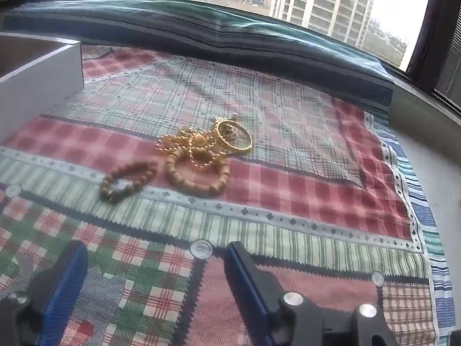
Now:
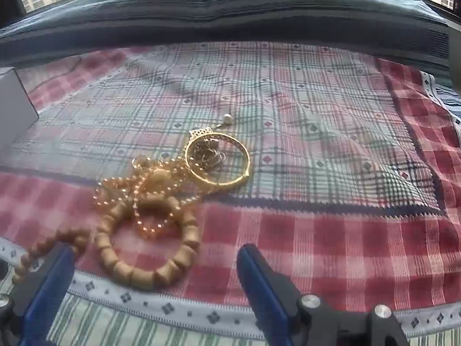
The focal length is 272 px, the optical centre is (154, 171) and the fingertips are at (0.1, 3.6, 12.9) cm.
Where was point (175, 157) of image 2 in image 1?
[206, 131]
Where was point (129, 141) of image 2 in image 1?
[170, 117]
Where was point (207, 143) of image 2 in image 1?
[226, 126]
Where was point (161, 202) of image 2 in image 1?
[205, 152]
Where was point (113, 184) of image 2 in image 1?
[168, 139]
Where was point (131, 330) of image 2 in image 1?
[198, 218]
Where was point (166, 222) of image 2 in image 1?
[210, 163]
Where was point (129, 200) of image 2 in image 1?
[185, 148]
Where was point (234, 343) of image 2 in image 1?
[257, 225]
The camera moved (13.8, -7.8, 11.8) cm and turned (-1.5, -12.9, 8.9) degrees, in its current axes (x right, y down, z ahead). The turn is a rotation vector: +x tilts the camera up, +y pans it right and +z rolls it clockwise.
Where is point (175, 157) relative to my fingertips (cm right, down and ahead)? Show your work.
Match in image 1: (206, 131)
Lens distortion: small
Without the rotation = (206, 131) rotated by (1.5, 12.9, -8.9) degrees = (266, 107)
Parallax in x = 266 - 175 = 91 px
Pixels from centre = 266 - 154 = 112 px
Depth = (focal length × move right - pixels from centre × move ahead) / parallax = (272 × 13.8 - 112 × 11.8) / 91 = (3753.6 - 1321.6) / 91 = 2432 / 91 = 26.7 cm
Right of the camera = (x - centre x) × depth / focal length = (175 - 154) × 26.7 / 272 = 2.1 cm
Down from the camera = (y - centre y) × depth / focal length = (157 - 171) × 26.7 / 272 = -1.4 cm
Offset = (right, down, depth) - fingertips = (2.1, -1.4, 26.7) - (0.1, 3.6, 12.9) = (2.0, -5.0, 13.8) cm
Is that point where the fingertips would close? no
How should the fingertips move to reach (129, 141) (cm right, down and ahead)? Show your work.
Match in image 1: (170, 117)
Lens distortion: small
Without the rotation = (170, 117) rotated by (1.5, 12.9, -8.9) degrees = (224, 101)
Parallax in x = 224 - 129 = 95 px
Pixels from centre = 224 - 154 = 70 px
Depth = (focal length × move right - pixels from centre × move ahead) / parallax = (272 × 13.8 - 70 × 11.8) / 95 = (3753.6 - 826) / 95 = 2927.6 / 95 = 30.8 cm
Right of the camera = (x - centre x) × depth / focal length = (129 - 154) × 30.8 / 272 = -2.8 cm
Down from the camera = (y - centre y) × depth / focal length = (141 - 171) × 30.8 / 272 = -3.4 cm
Offset = (right, down, depth) - fingertips = (-2.8, -3.4, 30.8) - (0.1, 3.6, 12.9) = (-2.9, -7.0, 17.9) cm
Is that point where the fingertips would close? no
